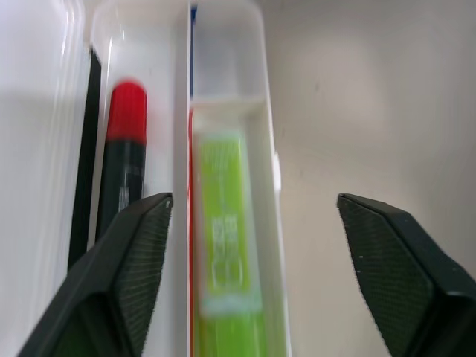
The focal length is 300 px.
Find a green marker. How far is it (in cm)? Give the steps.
Location: (230, 303)
Opposite edges: (197, 246), (255, 244)
Size in pixels = √((255 - 197)² + (246 - 244)²) = 58 px
True size ≈ 2.5 cm
Depth = focal length · true size / size in pixels = 300 · 2.5 / 58 = 12.9 cm
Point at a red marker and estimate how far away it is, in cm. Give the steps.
Location: (124, 148)
Opposite edges: (104, 160), (144, 164)
Size in pixels = √((144 - 104)² + (164 - 160)²) = 40 px
True size ≈ 1.7 cm
Depth = focal length · true size / size in pixels = 300 · 1.7 / 40 = 12.8 cm
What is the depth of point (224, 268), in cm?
12.1
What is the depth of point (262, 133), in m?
0.145
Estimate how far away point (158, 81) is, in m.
0.152
